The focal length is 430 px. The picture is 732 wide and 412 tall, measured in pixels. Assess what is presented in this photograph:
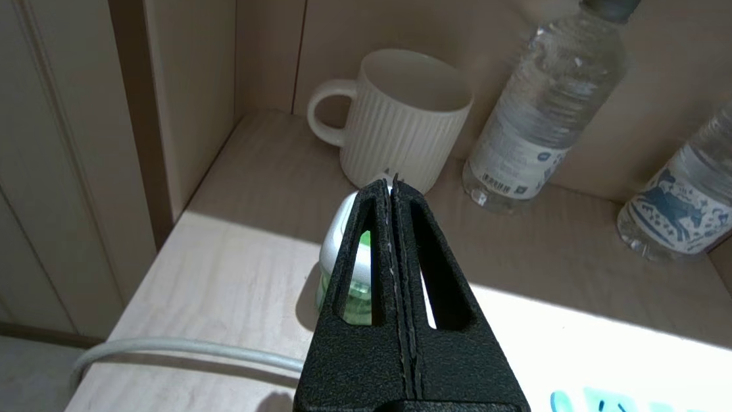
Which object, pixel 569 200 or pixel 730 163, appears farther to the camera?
pixel 569 200

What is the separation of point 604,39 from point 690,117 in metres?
0.150

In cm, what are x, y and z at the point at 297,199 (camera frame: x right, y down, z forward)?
(-5.6, -0.5, 34.7)

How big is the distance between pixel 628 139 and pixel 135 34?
15.90 inches

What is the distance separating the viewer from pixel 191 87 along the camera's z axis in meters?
0.267

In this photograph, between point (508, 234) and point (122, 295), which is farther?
point (122, 295)

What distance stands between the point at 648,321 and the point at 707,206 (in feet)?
0.332

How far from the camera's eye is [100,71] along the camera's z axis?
1.396ft

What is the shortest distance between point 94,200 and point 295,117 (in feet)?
1.130

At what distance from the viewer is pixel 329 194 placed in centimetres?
35.9

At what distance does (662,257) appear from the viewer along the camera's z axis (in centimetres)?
38.8

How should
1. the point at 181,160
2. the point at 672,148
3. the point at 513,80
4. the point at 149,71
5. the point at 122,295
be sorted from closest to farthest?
the point at 149,71, the point at 181,160, the point at 513,80, the point at 672,148, the point at 122,295

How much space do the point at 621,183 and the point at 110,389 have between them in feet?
1.515

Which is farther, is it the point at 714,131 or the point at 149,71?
the point at 714,131

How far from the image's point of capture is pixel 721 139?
1.078 ft

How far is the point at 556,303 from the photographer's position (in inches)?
13.11

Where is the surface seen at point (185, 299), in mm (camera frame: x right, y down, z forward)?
(-114, 59, 265)

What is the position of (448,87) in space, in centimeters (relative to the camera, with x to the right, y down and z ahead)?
(6.7, -9.8, 35.8)

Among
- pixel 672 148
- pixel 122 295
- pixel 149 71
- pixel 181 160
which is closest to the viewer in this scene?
pixel 149 71

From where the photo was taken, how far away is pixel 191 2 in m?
0.238

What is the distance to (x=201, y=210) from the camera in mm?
317

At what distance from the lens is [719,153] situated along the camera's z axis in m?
0.329

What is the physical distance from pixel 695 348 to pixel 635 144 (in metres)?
0.180
